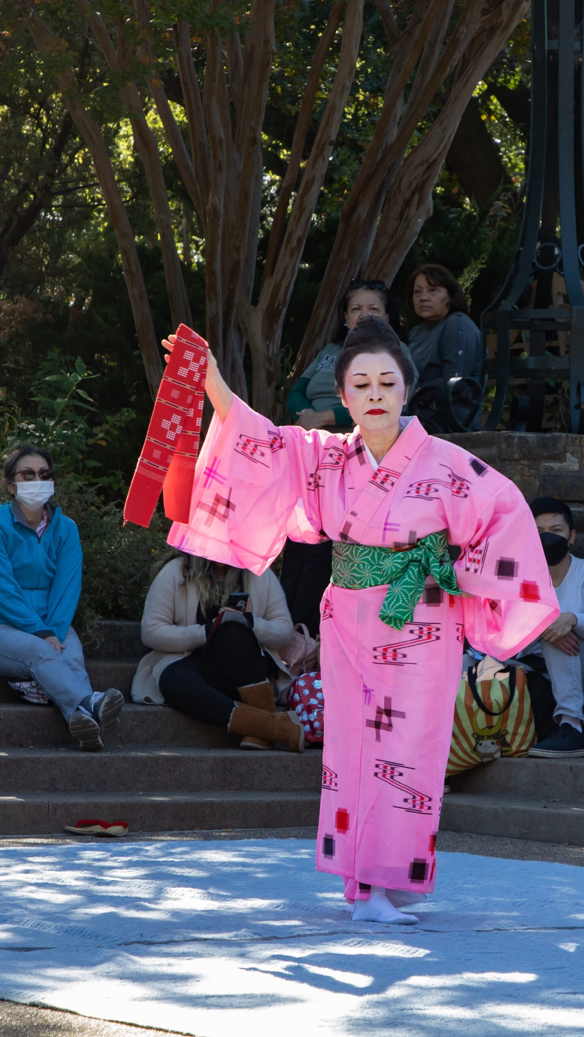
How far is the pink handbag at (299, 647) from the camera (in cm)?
1143.0
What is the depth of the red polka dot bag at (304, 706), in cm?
1072.7
